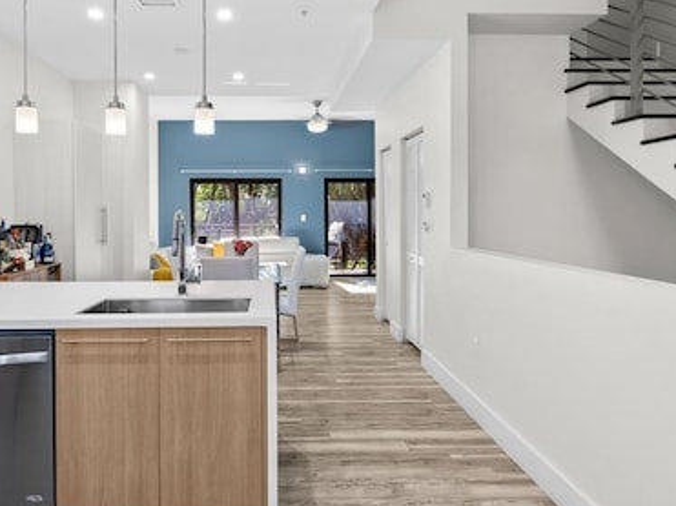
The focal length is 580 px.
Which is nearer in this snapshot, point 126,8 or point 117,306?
point 117,306

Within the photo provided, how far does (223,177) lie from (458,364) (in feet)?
26.2

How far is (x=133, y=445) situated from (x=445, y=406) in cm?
244

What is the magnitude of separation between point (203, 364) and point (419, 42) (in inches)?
121

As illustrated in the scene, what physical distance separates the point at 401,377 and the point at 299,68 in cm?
310

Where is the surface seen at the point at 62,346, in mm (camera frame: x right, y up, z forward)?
(-1069, -364, 2168)

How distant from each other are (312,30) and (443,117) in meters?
1.22

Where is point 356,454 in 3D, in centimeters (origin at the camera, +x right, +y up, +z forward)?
(8, -108, 329)

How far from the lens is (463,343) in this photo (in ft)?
13.8

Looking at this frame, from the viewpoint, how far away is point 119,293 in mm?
2780

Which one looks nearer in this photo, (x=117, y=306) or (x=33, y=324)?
(x=33, y=324)

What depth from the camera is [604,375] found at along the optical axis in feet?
8.21

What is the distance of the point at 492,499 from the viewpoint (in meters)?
2.88

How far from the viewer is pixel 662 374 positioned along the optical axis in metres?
2.16

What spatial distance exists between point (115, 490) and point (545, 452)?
6.54ft

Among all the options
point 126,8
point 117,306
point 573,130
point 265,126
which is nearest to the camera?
point 117,306

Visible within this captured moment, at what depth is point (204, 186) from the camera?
37.4 feet

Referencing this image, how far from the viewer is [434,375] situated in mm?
4820

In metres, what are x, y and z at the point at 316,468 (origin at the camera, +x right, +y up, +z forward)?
(-0.13, -1.10, 3.08)

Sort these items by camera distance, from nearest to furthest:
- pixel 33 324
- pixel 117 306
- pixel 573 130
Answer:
pixel 33 324 < pixel 117 306 < pixel 573 130

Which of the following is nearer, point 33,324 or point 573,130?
point 33,324

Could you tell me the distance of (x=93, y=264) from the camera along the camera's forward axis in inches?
233

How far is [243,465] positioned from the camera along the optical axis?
7.56 feet
